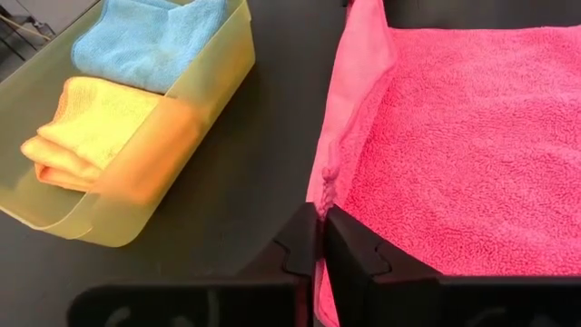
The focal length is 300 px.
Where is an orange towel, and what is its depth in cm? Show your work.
Pixel: (103, 110)
Edges: (42, 181), (118, 85)
Size in the image = sqrt((118 - 42)^2 + (181 - 85)^2) = 122 px
Physical size ≈ 11.4 cm
Depth = focal length * physical size / size in the image = 300 * 11.4 / 122 = 28.0 cm
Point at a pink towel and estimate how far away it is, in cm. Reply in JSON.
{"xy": [452, 148], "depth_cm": 20.5}
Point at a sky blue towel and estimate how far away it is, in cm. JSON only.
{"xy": [136, 50], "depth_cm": 28.8}
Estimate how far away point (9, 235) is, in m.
0.262
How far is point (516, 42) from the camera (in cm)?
24.4
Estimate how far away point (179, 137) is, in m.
0.251
